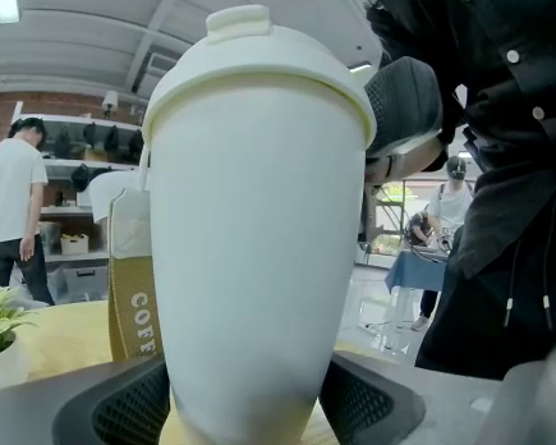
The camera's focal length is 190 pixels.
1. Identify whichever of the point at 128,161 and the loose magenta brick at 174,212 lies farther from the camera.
I can't see the loose magenta brick here.
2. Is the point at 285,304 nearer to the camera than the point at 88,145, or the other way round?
That's the point at 285,304.
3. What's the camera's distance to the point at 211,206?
The camera is 58 mm from the point at 211,206.
